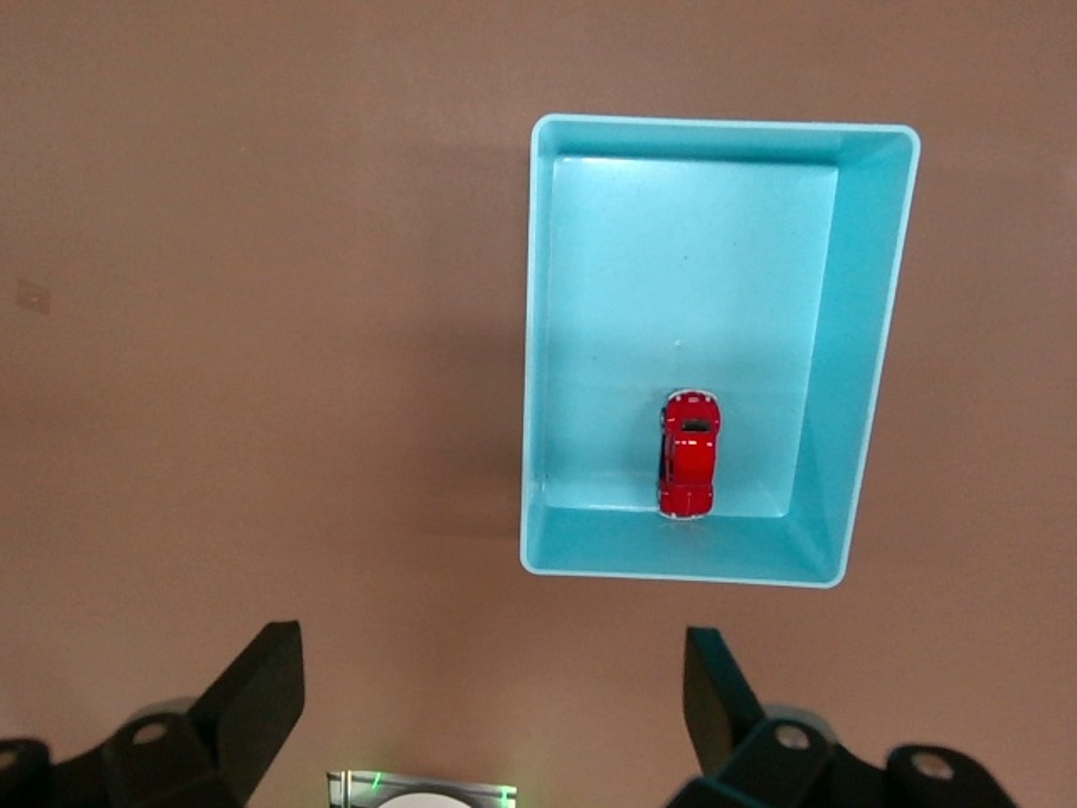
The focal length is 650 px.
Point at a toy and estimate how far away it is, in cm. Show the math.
Pixel: (687, 453)
Edges: (686, 518), (694, 390)
Apparent span = sqrt((694 - 686)^2 + (518 - 390)^2) = 128 px
Real span ≈ 10.7 cm
Depth = focal length * real span / apparent span = 650 * 10.7 / 128 = 54.3 cm
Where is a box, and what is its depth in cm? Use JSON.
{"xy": [864, 354], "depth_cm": 44.8}
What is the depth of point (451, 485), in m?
0.580
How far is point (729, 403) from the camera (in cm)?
54.8
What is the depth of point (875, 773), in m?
0.103
